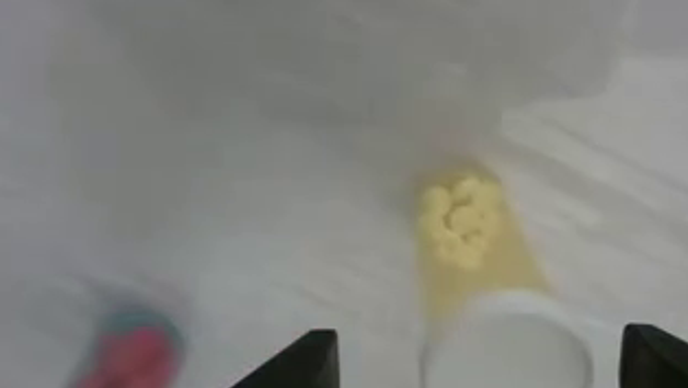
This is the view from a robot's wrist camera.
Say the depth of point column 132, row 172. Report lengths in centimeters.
16.4cm

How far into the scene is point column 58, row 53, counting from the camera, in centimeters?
15.5cm

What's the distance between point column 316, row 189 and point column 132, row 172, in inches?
1.6in

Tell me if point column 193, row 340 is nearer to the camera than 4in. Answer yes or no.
No

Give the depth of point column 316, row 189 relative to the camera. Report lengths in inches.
6.4in

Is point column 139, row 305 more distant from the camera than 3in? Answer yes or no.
Yes

